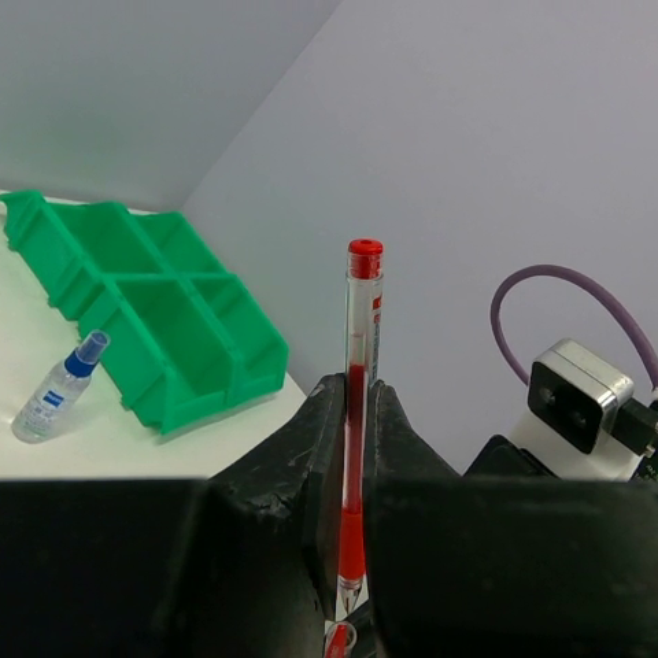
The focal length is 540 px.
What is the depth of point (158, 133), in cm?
80.3
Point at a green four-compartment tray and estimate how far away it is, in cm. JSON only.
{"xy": [195, 350], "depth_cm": 67.3}
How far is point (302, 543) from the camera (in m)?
0.062
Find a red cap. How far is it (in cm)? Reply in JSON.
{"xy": [366, 252], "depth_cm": 10.4}
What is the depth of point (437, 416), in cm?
83.9
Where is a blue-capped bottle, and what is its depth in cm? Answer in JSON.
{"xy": [65, 384], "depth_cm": 44.6}
